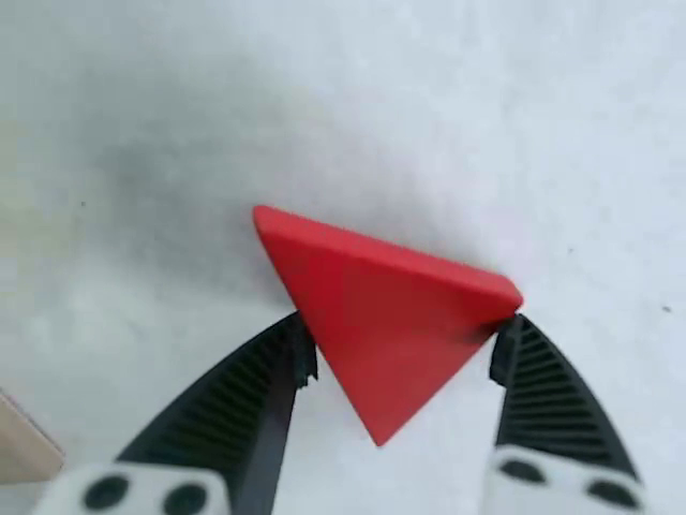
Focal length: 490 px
Input: Determine whether the red triangle seen at (392, 311) is positioned at a distance of less than 20 cm from the camera. (yes/no)
Output: Yes
Input: Estimate the distance that separates the spot at (635, 121) and the red triangle seen at (392, 311). Answer in cm.
Output: 6.4 cm
Input: Calculate the distance from the spot at (142, 369) to the spot at (243, 453). Answer in cm.
Output: 7.9 cm
Input: How far away does the spot at (142, 369) sit from the point where this was shot (cm)?
Output: 15.1 cm
Input: Using depth, how far is the spot at (581, 116) from the spot at (247, 45) (cm)?
Output: 6.6 cm
